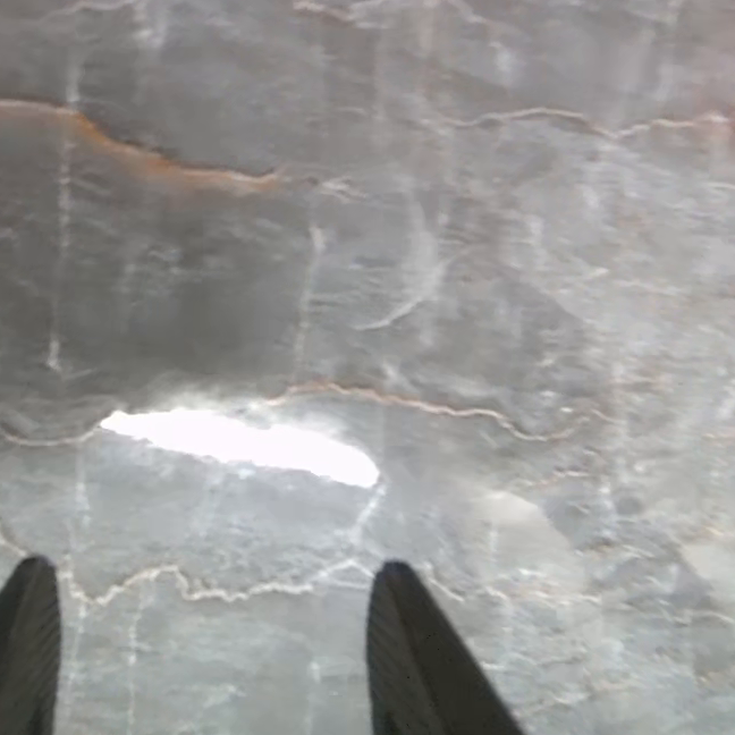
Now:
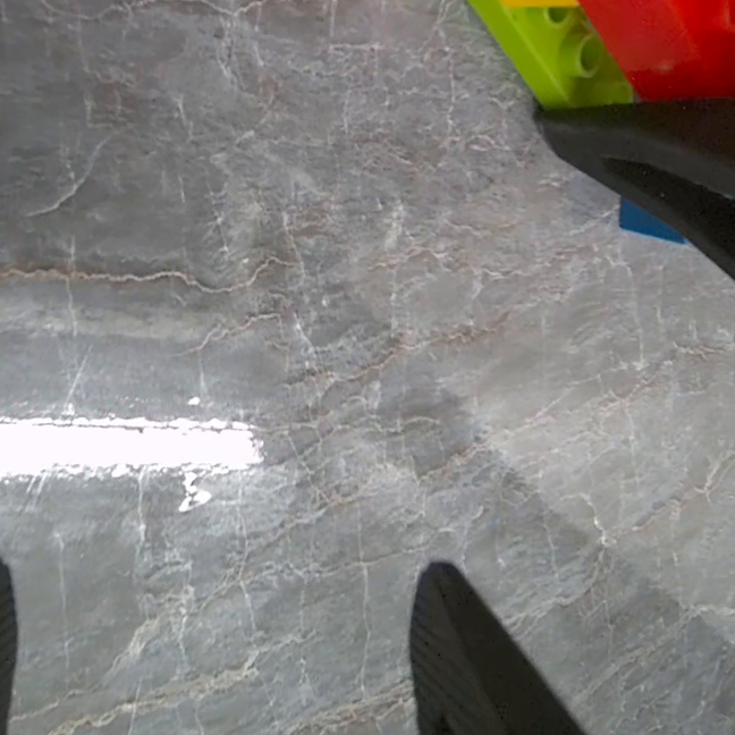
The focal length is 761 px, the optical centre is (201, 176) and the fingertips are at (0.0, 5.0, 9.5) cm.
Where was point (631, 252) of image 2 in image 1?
out of view
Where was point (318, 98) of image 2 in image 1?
[683, 240]
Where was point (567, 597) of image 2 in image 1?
out of view
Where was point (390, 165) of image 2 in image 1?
out of view
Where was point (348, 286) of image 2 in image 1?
[669, 454]
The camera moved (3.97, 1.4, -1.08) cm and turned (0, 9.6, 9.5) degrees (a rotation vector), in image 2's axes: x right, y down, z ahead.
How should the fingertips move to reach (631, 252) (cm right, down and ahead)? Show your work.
Same point in image 1: out of view, so can't triangulate
Estimated depth ≈ 21.9 cm
Right of the camera ≈ 12.3 cm
Down from the camera ≈ 2.0 cm
Offset = (right, down, depth) − fingertips = (12.3, 2.0, 21.9) − (0.0, 5.0, 9.5) = (12.3, -3.0, 12.4) cm
Between the fingers? no
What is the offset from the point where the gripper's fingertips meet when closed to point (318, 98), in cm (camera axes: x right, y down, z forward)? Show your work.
Same point in image 1: (683, 240)
Lens distortion: small
With the camera's turn undone = (683, 240) rotated by (0, -9.6, -9.5) degrees = (524, 171)
Shift in x = 524 − 318 = 206 px
Pixels from centre = 524 − 201 = 323 px
Depth = (focal length × move right − pixels from centre × move ahead) / shift = (761 × 3.97 − 323 × (-1.08)) / 206 = (3021.17 − (-348.84)) / 206 = 3370.01 / 206 = 16.4 cm
Right of the camera = (x − centre x) × depth / focal length = (318 − 201) × 16.4 / 761 = 2.5 cm
Down from the camera = (y − centre y) × depth / focal length = (98 − 176) × 16.4 / 761 = -1.7 cm
Offset = (right, down, depth) − fingertips = (2.5, -1.7, 16.4) − (0.0, 5.0, 9.5) = (2.5, -6.7, 6.9) cm
Between the fingers? no
